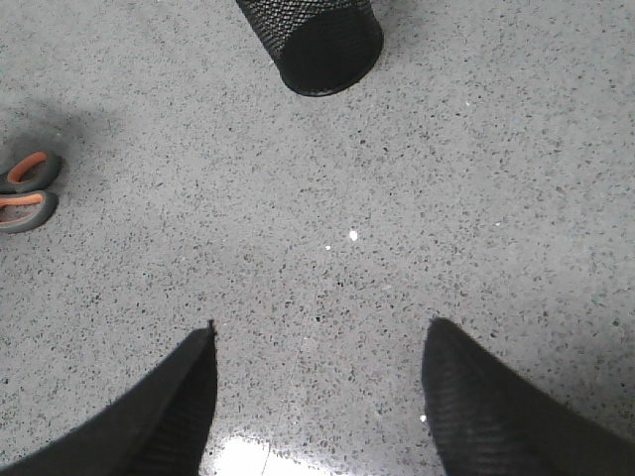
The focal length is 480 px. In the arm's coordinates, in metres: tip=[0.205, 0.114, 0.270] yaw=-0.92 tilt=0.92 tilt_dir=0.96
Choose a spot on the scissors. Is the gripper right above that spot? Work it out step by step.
Scissors: at (27, 192)
Where the gripper would land: (439, 426)
Offset right in the image ≈ -0.317 m
Offset up in the image ≈ 0.205 m
Image right, in the arm's axes = (cos(yaw), sin(yaw)) = (cos(-0.92), sin(-0.92)) = (0.606, -0.796)
Image up, in the arm's axes = (-sin(yaw), cos(yaw)) = (0.796, 0.606)
Move = offset right × image right + offset up × image up = -0.317 × (0.606, -0.796) + 0.205 × (0.796, 0.606) = (-0.029, 0.377) m
New position = tip + move = (0.205, 0.114) + (-0.029, 0.377) = (0.176, 0.491) m
Length of the move = √((-0.029)² + 0.377²) = 0.378 m
Lined up (within 0.02 m)? 0.378 ≥ 0.02, so no
